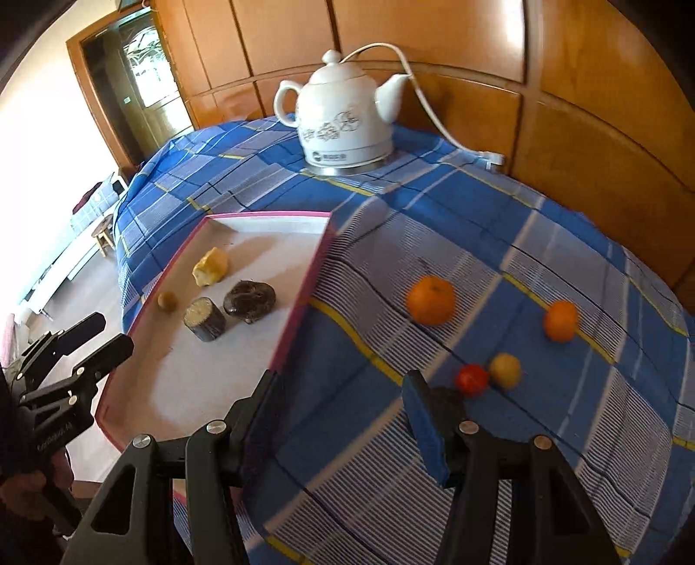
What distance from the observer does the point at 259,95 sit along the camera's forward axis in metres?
0.632

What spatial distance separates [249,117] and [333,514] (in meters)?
1.073

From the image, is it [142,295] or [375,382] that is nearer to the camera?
[375,382]

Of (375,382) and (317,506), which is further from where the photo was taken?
(375,382)

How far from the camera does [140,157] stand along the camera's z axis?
2649mm

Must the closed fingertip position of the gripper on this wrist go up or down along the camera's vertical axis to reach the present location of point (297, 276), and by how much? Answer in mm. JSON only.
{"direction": "up", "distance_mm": 64}

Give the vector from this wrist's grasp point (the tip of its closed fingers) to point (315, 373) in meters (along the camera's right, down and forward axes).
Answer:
(-0.021, 0.016, 0.067)

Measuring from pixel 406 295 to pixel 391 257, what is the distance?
47mm

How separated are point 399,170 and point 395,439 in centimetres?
35.9

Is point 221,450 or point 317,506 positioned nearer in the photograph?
point 221,450

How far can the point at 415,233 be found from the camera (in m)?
0.277

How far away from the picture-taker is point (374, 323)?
8.87 inches

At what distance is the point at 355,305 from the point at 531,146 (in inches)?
15.15

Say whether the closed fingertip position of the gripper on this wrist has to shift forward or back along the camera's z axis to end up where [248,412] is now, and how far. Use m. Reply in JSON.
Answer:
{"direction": "back", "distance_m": 0.046}

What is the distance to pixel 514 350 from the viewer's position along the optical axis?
0.644 feet

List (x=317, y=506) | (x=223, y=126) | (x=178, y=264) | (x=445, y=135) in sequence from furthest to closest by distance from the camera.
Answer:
(x=223, y=126) > (x=445, y=135) > (x=178, y=264) > (x=317, y=506)

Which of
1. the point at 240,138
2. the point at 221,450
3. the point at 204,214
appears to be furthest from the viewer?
the point at 240,138

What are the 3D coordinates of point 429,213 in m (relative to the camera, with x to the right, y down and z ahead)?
(0.104, -0.107, 0.293)

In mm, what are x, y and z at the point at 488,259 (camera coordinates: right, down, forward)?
(155, -47, 250)

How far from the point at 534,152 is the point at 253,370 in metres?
0.487

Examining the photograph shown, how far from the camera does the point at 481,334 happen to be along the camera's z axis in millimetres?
210

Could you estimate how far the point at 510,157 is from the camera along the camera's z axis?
330mm

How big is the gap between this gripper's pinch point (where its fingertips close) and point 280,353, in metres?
0.082

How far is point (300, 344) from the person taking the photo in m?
0.213

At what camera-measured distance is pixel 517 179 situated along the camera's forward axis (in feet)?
1.145

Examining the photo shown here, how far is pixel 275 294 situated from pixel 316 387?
96 millimetres

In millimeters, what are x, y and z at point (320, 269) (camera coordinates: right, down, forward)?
(-21, -32, 253)
